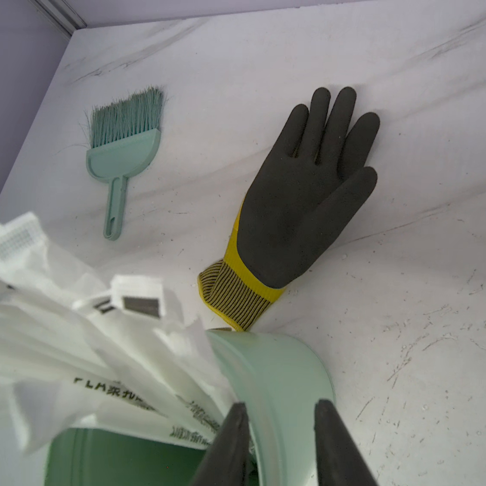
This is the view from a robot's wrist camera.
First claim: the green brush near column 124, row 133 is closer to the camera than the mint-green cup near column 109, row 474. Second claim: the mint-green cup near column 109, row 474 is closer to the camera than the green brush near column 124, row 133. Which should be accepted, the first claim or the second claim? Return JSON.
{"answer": "the second claim"}
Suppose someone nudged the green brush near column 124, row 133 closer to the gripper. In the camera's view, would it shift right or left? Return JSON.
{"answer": "right"}
